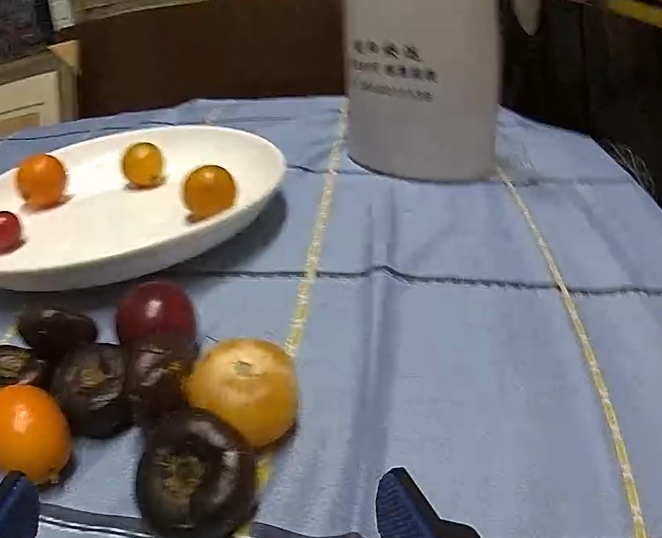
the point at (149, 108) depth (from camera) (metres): 1.16
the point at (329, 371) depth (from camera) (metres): 0.22
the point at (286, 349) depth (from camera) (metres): 0.23
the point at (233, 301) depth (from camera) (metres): 0.26
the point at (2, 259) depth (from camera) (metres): 0.29
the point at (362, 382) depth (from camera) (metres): 0.21
